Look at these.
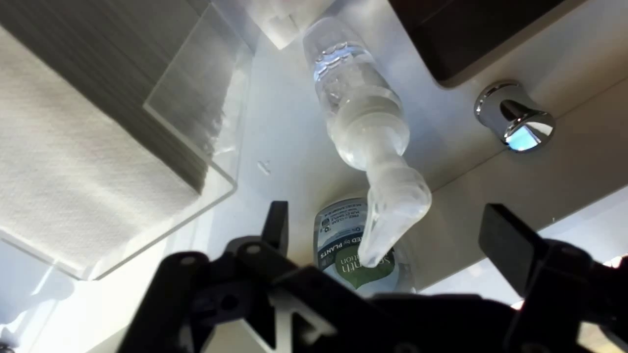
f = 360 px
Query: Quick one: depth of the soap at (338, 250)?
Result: 33.4 centimeters
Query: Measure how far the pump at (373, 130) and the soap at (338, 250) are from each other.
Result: 17.6 centimeters
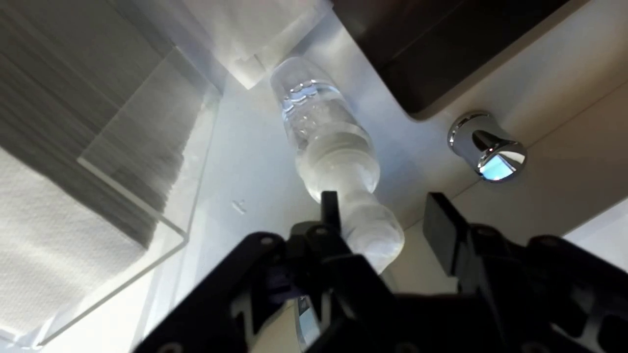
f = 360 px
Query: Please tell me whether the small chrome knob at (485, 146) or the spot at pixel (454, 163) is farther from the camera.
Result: the spot at pixel (454, 163)
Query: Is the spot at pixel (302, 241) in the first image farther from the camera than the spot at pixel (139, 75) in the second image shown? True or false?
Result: true
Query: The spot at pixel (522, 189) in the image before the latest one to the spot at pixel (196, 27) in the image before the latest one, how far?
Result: 30.5 centimeters
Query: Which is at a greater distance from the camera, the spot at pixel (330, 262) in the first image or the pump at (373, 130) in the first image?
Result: the spot at pixel (330, 262) in the first image
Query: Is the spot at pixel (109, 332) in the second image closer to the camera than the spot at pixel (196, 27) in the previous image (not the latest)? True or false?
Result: false
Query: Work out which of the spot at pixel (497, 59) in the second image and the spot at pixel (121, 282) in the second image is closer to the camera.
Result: the spot at pixel (121, 282) in the second image
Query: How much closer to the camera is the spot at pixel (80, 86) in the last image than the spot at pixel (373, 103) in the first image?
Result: 4.1 centimeters
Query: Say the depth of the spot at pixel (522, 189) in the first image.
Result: 33.4 centimeters
